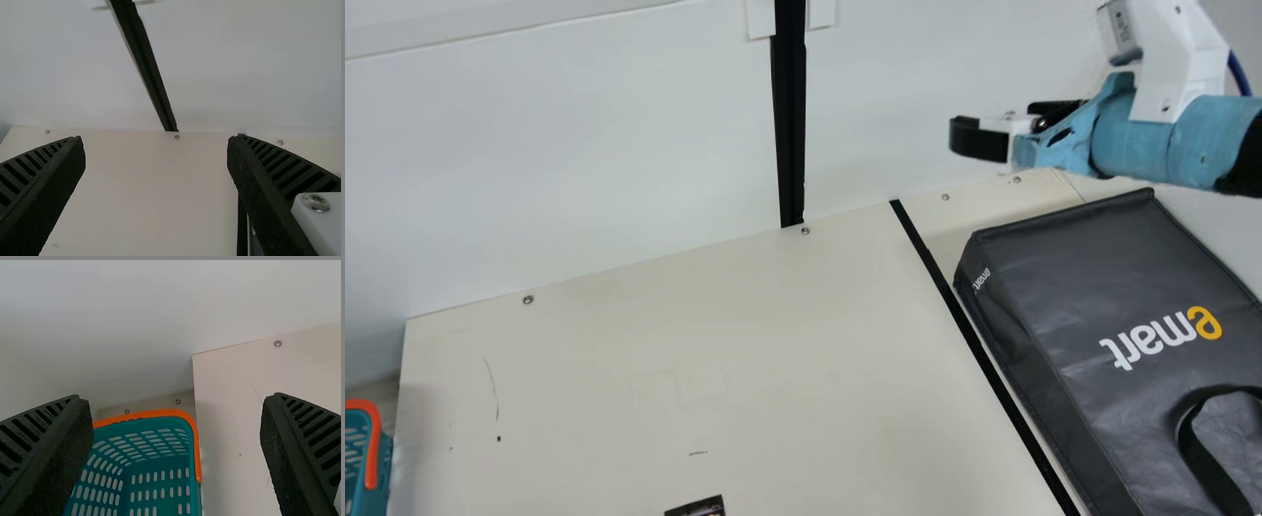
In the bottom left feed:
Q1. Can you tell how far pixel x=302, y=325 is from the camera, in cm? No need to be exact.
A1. Looks like 54 cm.

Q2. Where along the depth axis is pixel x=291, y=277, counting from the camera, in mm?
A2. Looks like 450 mm.

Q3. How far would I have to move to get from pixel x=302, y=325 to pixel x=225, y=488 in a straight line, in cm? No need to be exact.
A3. The distance is about 33 cm.

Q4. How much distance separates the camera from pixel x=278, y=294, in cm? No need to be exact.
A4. Estimated at 48 cm.

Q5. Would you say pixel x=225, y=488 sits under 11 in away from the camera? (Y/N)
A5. N.

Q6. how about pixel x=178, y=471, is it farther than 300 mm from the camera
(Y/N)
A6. Y.

